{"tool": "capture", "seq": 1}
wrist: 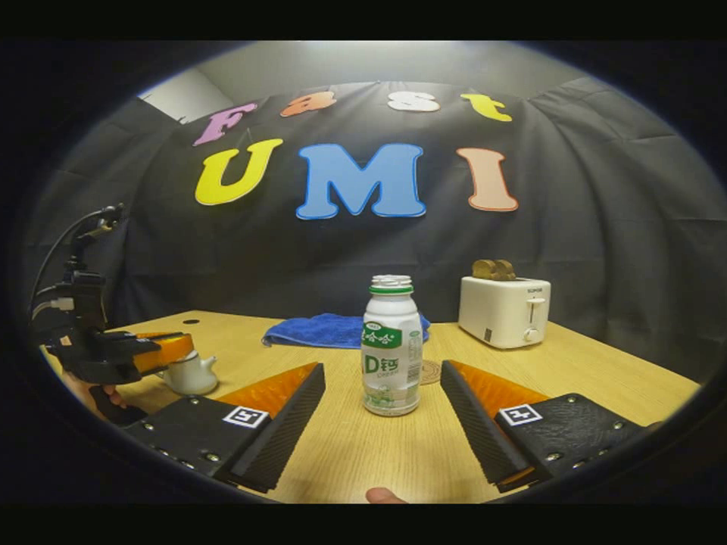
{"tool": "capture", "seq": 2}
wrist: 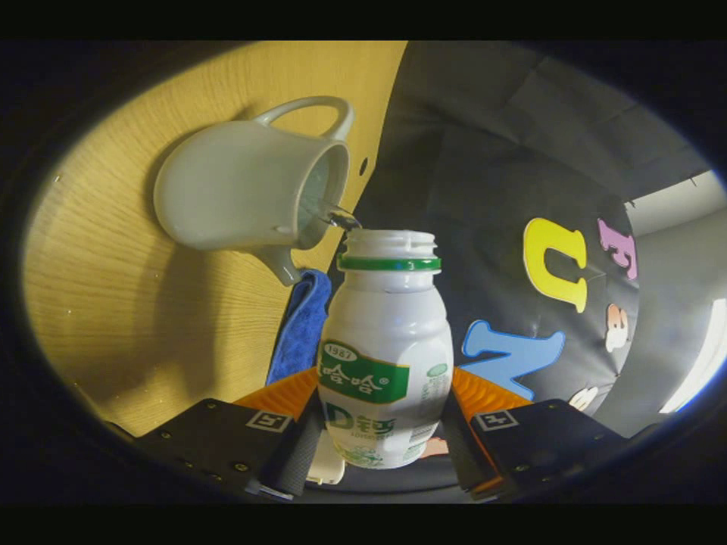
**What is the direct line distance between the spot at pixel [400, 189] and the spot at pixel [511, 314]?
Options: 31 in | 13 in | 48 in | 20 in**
20 in

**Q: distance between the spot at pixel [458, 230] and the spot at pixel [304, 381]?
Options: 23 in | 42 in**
23 in

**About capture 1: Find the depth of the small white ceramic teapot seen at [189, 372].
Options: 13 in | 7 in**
7 in

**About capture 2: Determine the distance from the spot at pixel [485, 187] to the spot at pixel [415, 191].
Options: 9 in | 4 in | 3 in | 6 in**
9 in

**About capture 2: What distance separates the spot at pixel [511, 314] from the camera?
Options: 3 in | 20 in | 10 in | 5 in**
20 in

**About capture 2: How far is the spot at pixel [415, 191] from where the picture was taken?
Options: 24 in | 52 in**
24 in

